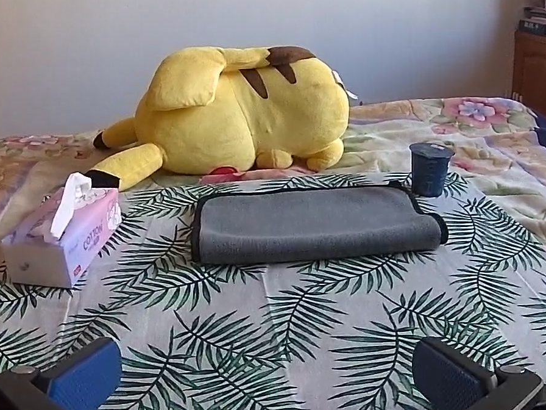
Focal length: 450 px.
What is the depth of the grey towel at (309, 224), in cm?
53.0
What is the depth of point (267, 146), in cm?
78.7
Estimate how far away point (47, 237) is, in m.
0.42
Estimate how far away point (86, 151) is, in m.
0.90
